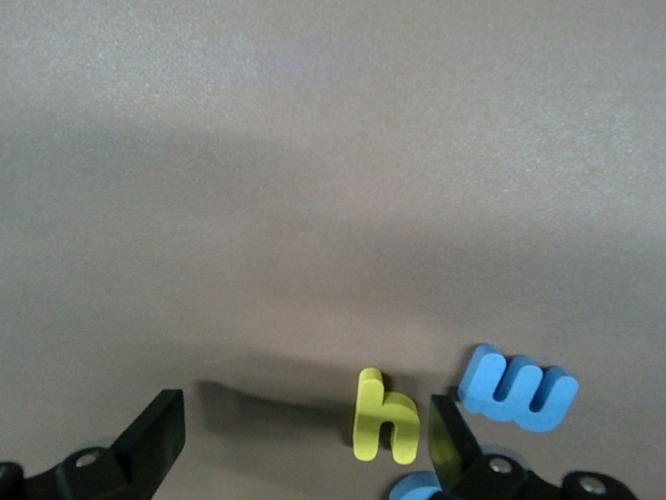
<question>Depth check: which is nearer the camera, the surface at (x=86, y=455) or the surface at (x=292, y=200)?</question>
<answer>surface at (x=86, y=455)</answer>
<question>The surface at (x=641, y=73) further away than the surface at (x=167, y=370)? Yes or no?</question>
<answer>no</answer>
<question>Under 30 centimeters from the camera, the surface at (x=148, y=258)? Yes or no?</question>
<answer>yes</answer>
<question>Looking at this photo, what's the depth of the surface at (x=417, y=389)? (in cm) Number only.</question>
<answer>15.4</answer>
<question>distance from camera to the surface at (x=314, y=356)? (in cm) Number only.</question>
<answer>15.2</answer>
